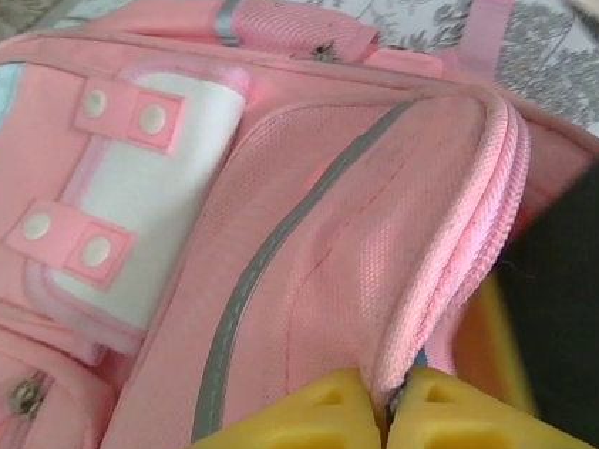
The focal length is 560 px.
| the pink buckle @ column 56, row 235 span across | 2.4 centimetres |
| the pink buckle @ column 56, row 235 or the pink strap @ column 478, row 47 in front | the pink buckle |
